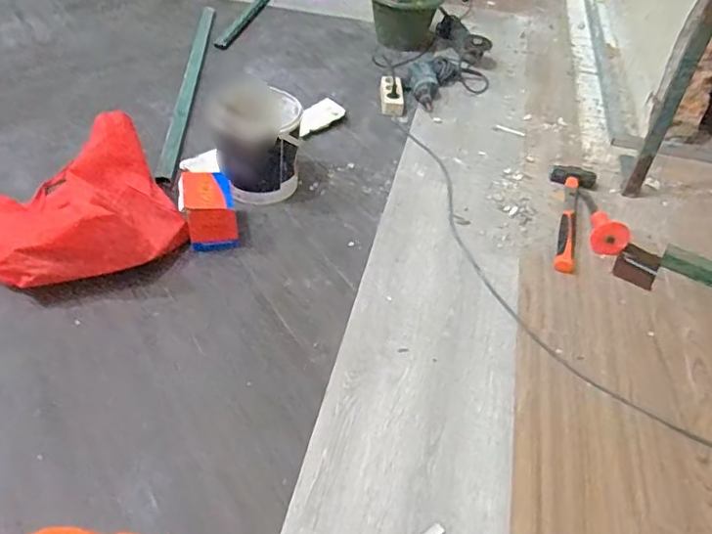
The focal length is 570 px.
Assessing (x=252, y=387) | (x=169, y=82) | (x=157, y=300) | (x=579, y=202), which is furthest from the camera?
(x=169, y=82)

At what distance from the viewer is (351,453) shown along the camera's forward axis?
0.845 m

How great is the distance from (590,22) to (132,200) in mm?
1786

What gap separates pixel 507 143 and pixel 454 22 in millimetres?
575

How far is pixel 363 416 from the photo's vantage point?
2.915 ft

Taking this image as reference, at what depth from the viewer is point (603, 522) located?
2.625ft

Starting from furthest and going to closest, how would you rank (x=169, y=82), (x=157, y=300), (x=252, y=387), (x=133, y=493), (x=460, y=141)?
(x=169, y=82)
(x=460, y=141)
(x=157, y=300)
(x=252, y=387)
(x=133, y=493)

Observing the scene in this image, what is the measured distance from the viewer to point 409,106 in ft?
5.052

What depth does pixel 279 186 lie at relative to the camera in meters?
1.235

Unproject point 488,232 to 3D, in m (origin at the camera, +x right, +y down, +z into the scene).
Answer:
(0.286, -0.075, 1.220)

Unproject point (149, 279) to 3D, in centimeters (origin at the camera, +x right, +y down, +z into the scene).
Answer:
(-38.8, 2.3, 106.0)

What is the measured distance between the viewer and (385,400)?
0.911 m

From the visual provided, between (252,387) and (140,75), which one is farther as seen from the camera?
(140,75)

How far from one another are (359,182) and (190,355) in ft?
1.904

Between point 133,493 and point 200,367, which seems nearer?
point 133,493

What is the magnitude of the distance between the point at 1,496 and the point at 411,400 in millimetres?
604

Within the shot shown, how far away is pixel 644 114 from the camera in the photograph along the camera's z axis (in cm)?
156.6

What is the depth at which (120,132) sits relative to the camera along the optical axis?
1090mm

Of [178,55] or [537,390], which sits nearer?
[537,390]

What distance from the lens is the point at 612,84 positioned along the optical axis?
1.729 meters

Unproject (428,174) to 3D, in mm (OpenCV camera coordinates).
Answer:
(175, -222, 1359)

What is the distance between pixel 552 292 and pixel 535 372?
20.6 cm

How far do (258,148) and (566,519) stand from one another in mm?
874
